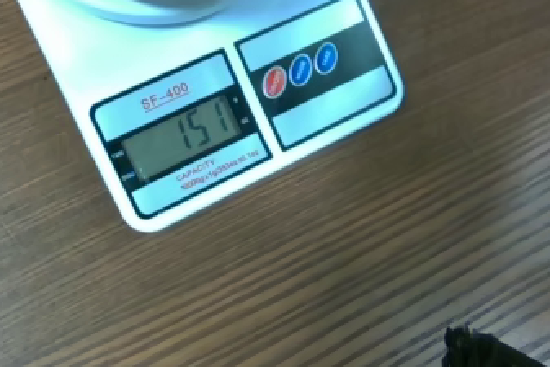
(1) What's the lateral misalignment of the display at x=196, y=129 relative to the jaws?
Solution: left by 0.008 m
(2) What's the lateral misalignment of the scale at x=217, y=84 relative to the jaws?
Solution: right by 0.002 m
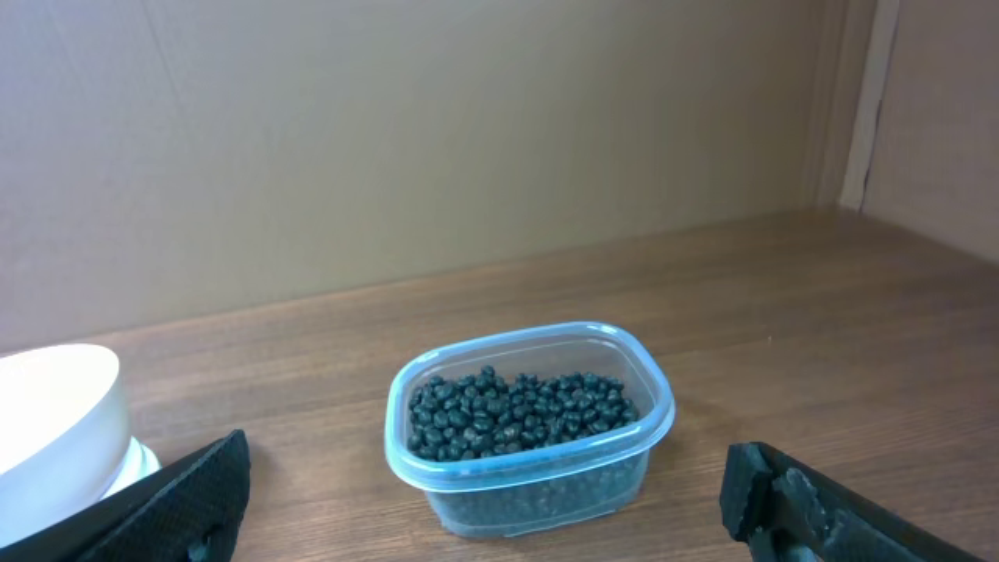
(3) What's the lateral misalignment of the bowl at x=533, y=490 relative to the jaws?
Solution: right by 0.019 m
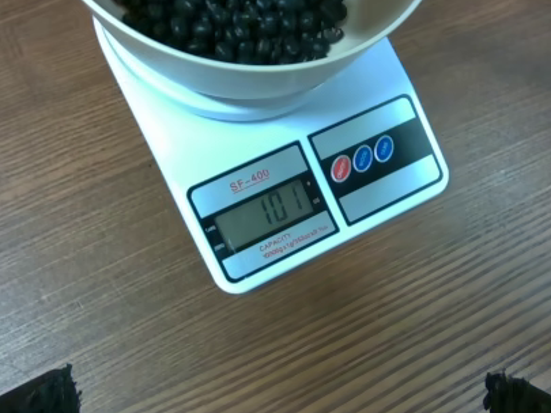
(4) What's the lateral misalignment of the display at x=280, y=207 relative to the jaws?
Solution: left by 0.006 m
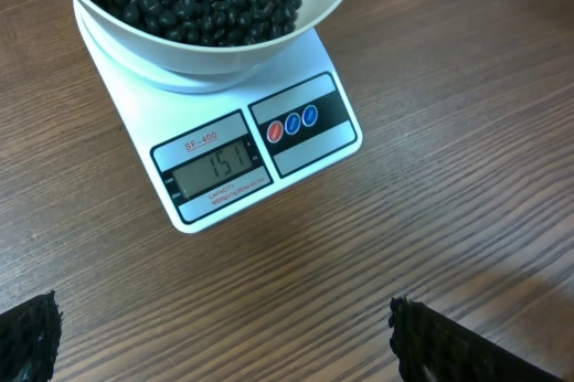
(5) What's the lateral misalignment of the bowl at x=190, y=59 relative to the jaws?
Solution: left by 0.020 m
